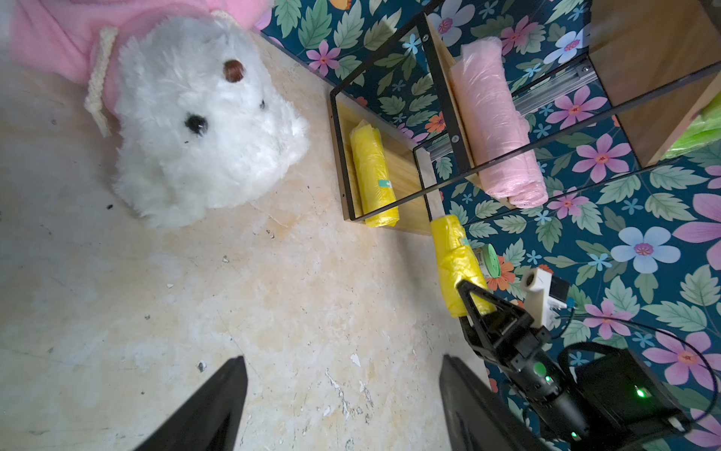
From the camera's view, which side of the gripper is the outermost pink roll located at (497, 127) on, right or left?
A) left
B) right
B

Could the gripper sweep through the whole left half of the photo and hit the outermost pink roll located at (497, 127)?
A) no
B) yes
A

